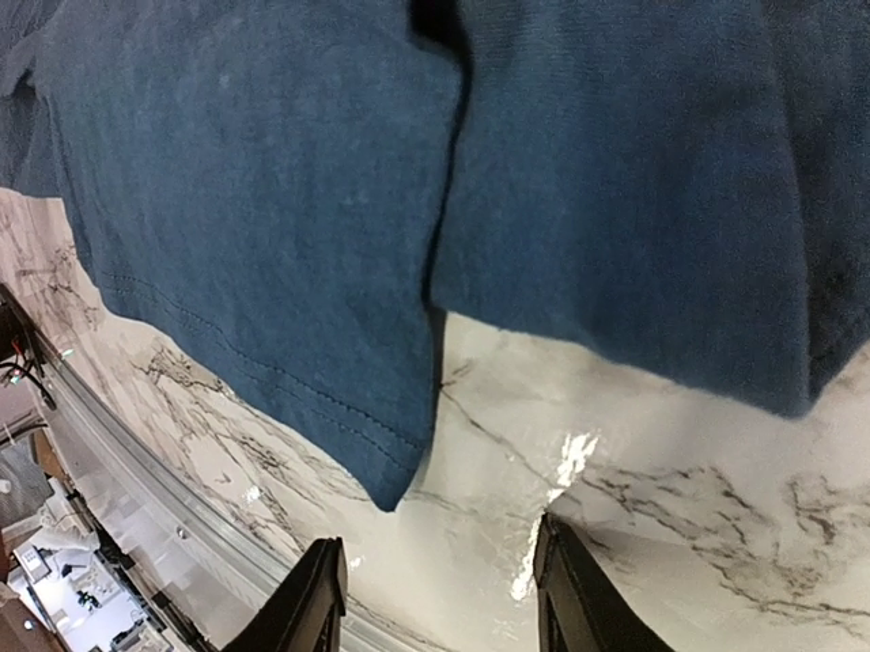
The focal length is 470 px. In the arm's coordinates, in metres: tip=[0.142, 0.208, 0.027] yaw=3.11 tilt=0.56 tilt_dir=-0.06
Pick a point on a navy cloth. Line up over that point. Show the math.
Navy cloth: pixel (288, 179)
Where the gripper would land: (466, 511)
Error right in the image ~ -0.032 m
Error up in the image ~ 0.076 m
Image right, in the arm's axes = (cos(yaw), sin(yaw)) = (cos(3.11), sin(3.11)) = (-1.000, 0.032)
Image up, in the arm's axes = (-sin(yaw), cos(yaw)) = (-0.032, -1.000)
Move = error right * image right + error up * image up = -0.032 * (-1.000, 0.032) + 0.076 * (-0.032, -1.000) = (0.030, -0.077) m
Goal = tip + move = (0.142, 0.208) + (0.030, -0.077) = (0.172, 0.131) m
Distance to move = sqrt(0.030**2 + (-0.077)**2) = 0.083 m
Lined up before moving (within 0.02 m)? 0.083 >= 0.02, so no
